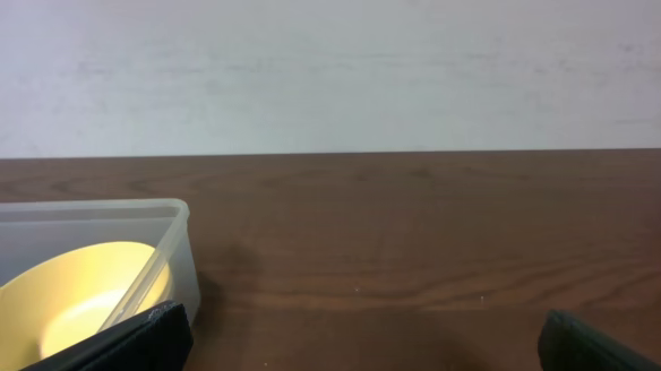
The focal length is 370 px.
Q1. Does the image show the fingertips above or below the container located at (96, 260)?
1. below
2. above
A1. 1. below

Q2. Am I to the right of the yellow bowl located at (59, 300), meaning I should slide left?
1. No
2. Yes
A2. 2. Yes

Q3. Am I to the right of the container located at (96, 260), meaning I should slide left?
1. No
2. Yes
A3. 2. Yes

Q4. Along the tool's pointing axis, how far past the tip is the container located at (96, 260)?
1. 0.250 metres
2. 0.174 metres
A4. 2. 0.174 metres

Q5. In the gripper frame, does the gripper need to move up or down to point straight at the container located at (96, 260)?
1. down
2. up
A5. 1. down

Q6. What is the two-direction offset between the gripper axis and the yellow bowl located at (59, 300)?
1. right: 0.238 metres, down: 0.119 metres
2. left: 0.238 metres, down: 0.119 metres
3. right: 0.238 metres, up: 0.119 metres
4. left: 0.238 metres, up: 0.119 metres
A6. 2. left: 0.238 metres, down: 0.119 metres

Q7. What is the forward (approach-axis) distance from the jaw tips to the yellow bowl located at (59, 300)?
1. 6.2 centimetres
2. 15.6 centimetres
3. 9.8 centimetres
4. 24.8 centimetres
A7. 2. 15.6 centimetres

